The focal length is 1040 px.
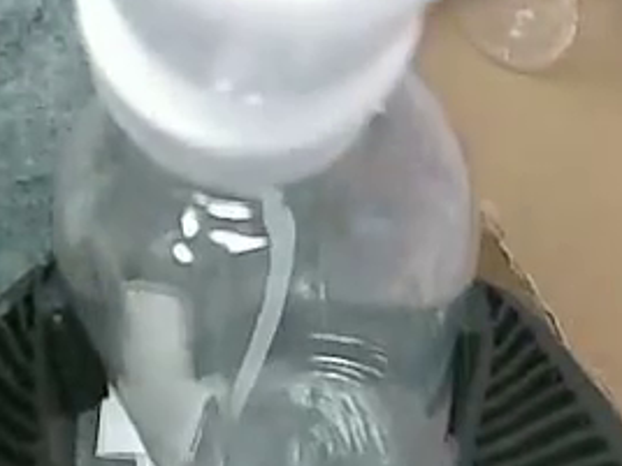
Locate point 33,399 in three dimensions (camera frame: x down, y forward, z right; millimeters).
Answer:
(17, 108, -28)

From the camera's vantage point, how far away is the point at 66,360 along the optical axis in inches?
4.60

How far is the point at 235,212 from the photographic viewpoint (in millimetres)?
89

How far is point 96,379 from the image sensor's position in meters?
0.121

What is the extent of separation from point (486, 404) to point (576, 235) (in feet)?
0.673

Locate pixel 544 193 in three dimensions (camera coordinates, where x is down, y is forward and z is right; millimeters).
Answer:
(-12, 304, 68)

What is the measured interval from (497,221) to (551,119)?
3.8cm

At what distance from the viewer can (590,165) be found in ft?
1.021

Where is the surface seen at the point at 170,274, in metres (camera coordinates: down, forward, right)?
(0.004, 0.098, -0.013)

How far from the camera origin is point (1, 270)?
0.249 metres

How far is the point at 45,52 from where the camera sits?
0.867ft

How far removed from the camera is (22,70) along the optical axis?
0.261 meters

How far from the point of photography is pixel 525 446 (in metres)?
0.102

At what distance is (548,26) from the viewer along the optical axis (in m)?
0.317

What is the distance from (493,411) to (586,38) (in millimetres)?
237
